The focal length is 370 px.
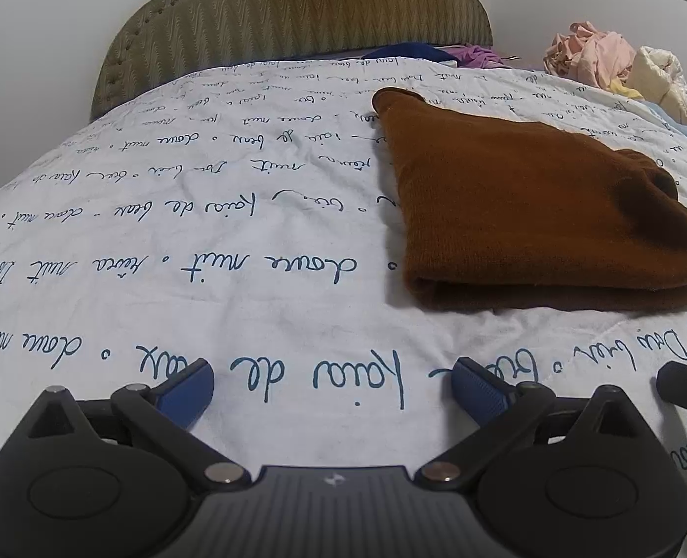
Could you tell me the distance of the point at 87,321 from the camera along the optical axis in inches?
6.26

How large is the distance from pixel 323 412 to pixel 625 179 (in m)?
0.23

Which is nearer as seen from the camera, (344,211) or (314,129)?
(344,211)

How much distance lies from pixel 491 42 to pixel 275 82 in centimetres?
204.1

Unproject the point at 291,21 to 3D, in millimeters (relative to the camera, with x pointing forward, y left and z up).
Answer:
(1014, 169, 860)

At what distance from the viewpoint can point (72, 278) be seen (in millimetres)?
185

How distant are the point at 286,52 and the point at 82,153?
975 millimetres

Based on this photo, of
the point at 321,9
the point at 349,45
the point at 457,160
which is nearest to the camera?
the point at 457,160

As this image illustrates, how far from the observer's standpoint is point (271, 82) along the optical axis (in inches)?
20.25

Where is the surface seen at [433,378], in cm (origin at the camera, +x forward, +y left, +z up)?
(14.1, -3.6, -4.0)

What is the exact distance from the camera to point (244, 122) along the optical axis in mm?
375

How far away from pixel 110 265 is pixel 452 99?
447 millimetres

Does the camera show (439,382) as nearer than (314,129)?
Yes

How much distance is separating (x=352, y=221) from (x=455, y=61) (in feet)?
3.34

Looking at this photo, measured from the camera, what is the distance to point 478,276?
15.6 cm

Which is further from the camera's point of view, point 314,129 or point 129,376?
point 314,129

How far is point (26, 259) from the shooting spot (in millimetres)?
198

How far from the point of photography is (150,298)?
173 mm

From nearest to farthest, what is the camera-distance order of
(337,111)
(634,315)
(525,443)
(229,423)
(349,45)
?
(525,443)
(229,423)
(634,315)
(337,111)
(349,45)

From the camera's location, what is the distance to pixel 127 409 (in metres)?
0.08

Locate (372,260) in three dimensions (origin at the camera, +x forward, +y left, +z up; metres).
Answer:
(0.194, -0.015, 0.010)

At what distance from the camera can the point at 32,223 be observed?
23.3cm

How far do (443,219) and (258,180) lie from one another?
15.5cm
